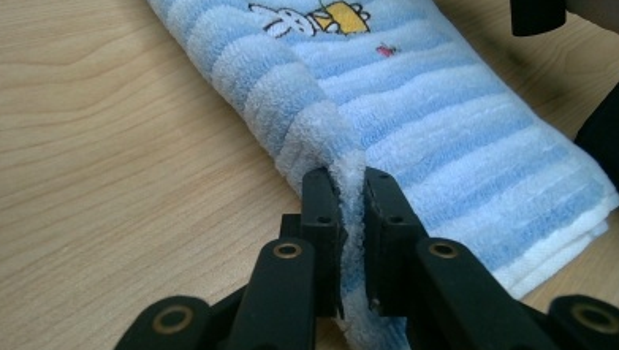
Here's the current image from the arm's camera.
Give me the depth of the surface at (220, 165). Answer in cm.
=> 12.3 cm
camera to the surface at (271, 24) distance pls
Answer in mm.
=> 133 mm
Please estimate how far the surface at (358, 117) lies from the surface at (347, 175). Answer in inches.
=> 1.2 in
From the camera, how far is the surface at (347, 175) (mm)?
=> 94 mm
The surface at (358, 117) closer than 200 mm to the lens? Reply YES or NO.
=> YES
